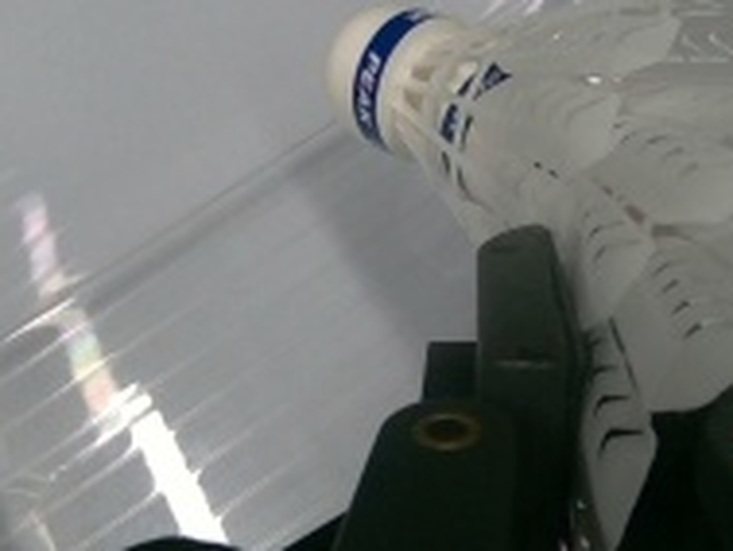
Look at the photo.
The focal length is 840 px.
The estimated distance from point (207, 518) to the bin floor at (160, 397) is one inch.
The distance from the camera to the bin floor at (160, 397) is seven inches.
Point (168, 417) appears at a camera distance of seven inches.
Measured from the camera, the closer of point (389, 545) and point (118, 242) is point (389, 545).
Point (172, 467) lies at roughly seven inches from the camera.
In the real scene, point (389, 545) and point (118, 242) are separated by six inches, point to point.
